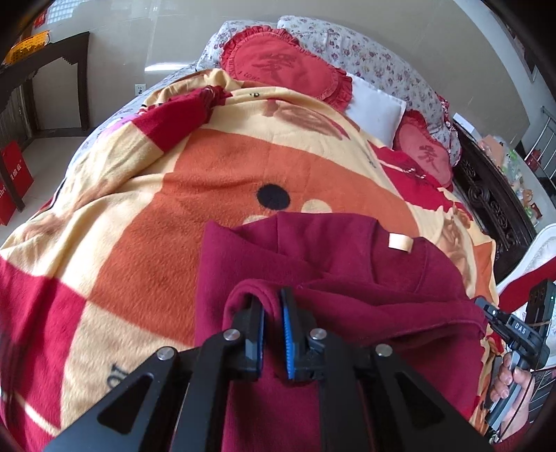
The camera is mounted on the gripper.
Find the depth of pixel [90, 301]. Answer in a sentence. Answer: Along the camera's viewing axis, pixel [90, 301] is 11.6cm out.
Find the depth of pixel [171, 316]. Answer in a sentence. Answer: Along the camera's viewing axis, pixel [171, 316] is 14.2cm out.
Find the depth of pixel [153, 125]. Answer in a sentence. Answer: Along the camera's viewing axis, pixel [153, 125] is 18.0cm out.
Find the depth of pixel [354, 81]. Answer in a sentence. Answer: Along the camera's viewing axis, pixel [354, 81] is 55.6cm out.
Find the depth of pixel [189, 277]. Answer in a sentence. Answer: Along the camera's viewing axis, pixel [189, 277] is 16.1cm out.
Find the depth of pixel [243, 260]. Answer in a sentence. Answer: Along the camera's viewing axis, pixel [243, 260] is 15.7cm out.
